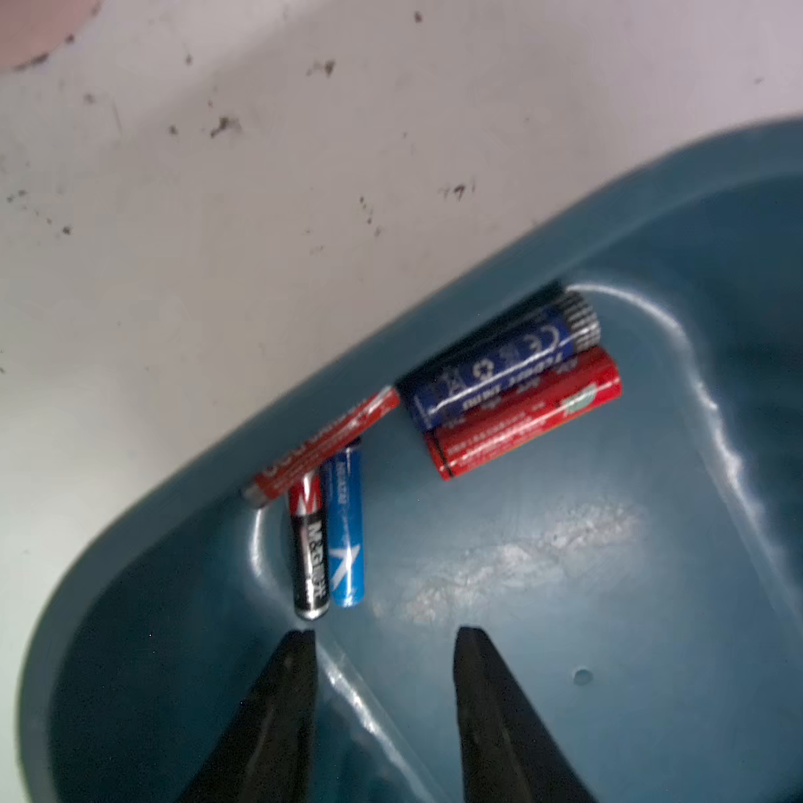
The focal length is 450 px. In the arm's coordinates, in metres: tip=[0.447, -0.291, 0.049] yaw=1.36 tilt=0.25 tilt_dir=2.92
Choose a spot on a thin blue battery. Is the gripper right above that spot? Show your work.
Thin blue battery: pixel (343, 486)
Spot straight below the gripper: (390, 554)
Gap right in the picture ≈ -0.013 m
Gap up in the picture ≈ 0.022 m
Picture right, in the arm's axes = (cos(yaw), sin(yaw)) = (cos(1.36), sin(1.36)) = (0.209, 0.978)
Picture up, in the arm's axes = (-sin(yaw), cos(yaw)) = (-0.978, 0.209)
Move = gap right · picture right + gap up · picture up = -0.013 · (0.209, 0.978) + 0.022 · (-0.978, 0.209) = (-0.024, -0.008) m
Target = tip + move = (0.447, -0.291) + (-0.024, -0.008) = (0.423, -0.299) m
Length of the move = √((-0.024)² + (-0.008)²) = 0.025 m
Lined up (within 0.02 m)? 0.025 ≥ 0.02, so no
